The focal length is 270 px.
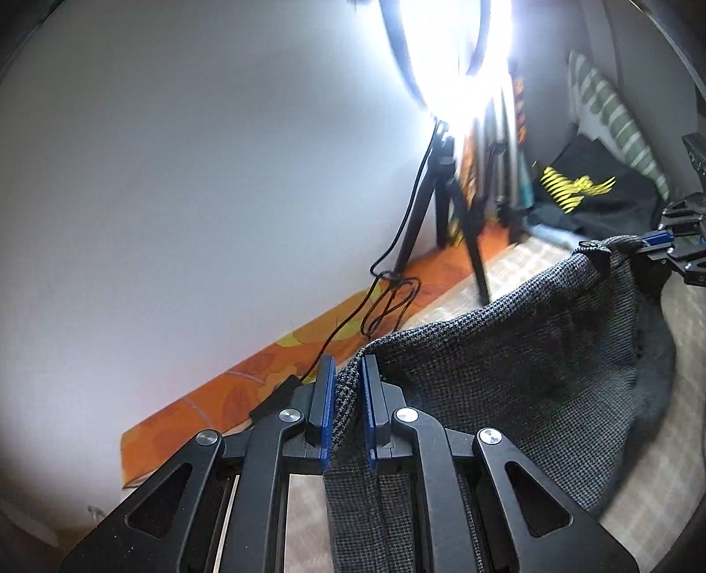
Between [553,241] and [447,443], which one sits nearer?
[447,443]

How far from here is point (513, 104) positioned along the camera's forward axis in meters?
0.24

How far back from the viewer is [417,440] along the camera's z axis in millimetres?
65

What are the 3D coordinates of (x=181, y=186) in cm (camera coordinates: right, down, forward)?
(-14.4, -9.1, 19.0)

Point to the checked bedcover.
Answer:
(653, 498)

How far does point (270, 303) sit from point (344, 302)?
0.325 ft

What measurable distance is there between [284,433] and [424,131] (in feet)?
1.07

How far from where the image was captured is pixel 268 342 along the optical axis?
1.073 ft

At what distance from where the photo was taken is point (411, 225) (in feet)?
1.00

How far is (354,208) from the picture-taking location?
0.952ft

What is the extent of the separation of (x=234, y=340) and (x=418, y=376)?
0.789 feet

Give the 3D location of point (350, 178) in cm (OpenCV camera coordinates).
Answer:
(0.2, -11.8, 26.7)

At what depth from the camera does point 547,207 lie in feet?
1.09

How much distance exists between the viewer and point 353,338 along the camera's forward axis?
30.3 cm

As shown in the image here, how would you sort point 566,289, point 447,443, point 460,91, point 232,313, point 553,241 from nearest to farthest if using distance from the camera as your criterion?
point 447,443, point 566,289, point 460,91, point 232,313, point 553,241

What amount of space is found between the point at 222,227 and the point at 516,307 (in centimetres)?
24.1

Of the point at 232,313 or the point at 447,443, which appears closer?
the point at 447,443

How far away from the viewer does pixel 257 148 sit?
0.679ft
